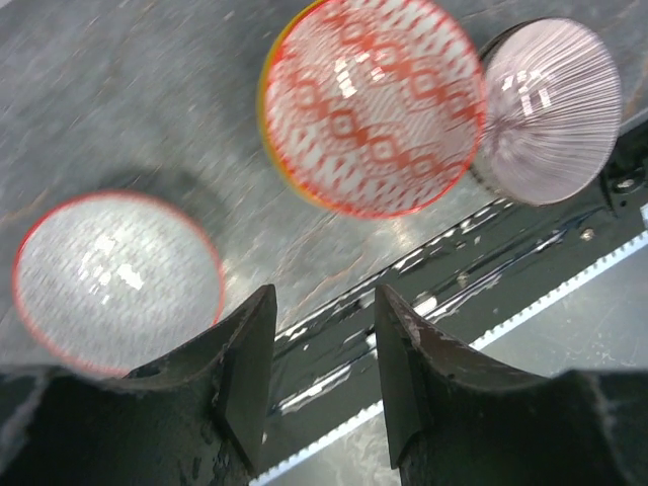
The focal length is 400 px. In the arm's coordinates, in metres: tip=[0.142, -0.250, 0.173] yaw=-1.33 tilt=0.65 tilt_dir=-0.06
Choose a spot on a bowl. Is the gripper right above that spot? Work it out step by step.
Bowl: pixel (372, 110)
Spot straight below the gripper: (280, 214)
Gap right in the image ≈ 0.057 m
Gap up in the image ≈ 0.073 m
Image right, in the arm's axes = (cos(yaw), sin(yaw)) = (cos(-1.33), sin(-1.33)) = (0.238, -0.971)
Image up, in the arm's axes = (-sin(yaw), cos(yaw)) = (0.971, 0.238)
Move = gap right × image right + gap up × image up = 0.057 × (0.238, -0.971) + 0.073 × (0.971, 0.238) = (0.084, -0.038) m
Goal = tip + move = (0.142, -0.250) + (0.084, -0.038) = (0.226, -0.288) m
Distance to move = √(0.084² + (-0.038)²) = 0.092 m
Lined up (within 0.02 m)? 0.092 ≥ 0.02, so no
